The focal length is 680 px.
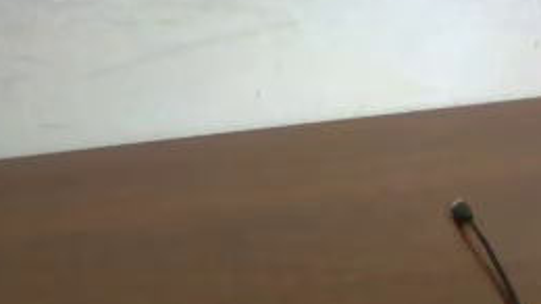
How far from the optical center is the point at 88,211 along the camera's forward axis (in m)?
0.50

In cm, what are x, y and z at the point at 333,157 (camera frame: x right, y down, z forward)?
(5.1, 0.6, 58.4)

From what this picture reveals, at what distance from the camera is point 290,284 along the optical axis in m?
0.41

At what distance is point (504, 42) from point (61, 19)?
403 mm

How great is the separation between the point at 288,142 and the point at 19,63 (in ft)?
0.80

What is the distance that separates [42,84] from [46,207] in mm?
129

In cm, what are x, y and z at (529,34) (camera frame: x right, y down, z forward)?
(23.6, -10.6, 67.2)

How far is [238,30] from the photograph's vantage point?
60.6 cm

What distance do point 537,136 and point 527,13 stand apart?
0.12 m

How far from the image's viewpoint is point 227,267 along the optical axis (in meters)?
0.43

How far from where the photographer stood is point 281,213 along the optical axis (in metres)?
0.50

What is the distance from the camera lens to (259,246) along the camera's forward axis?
0.46 meters

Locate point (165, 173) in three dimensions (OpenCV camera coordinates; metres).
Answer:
(-0.089, 0.019, 0.560)

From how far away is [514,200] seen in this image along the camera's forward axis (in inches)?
20.07

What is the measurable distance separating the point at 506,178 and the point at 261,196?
0.19m

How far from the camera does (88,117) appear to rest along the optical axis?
23.82 inches

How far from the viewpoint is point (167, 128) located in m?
0.62
